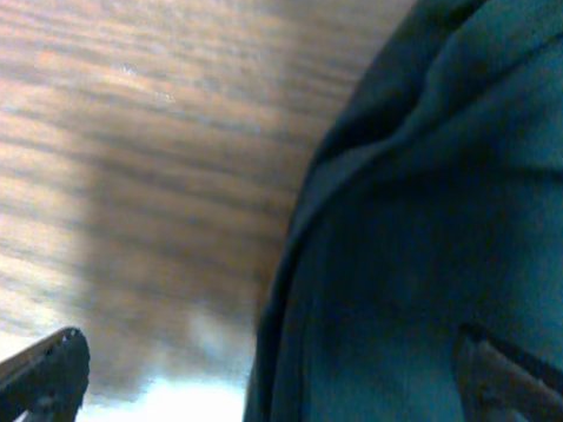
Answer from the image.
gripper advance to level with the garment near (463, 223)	2.8 cm
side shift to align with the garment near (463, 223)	6.0 cm to the right
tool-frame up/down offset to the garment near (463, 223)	2.0 cm up
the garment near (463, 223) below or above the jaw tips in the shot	above
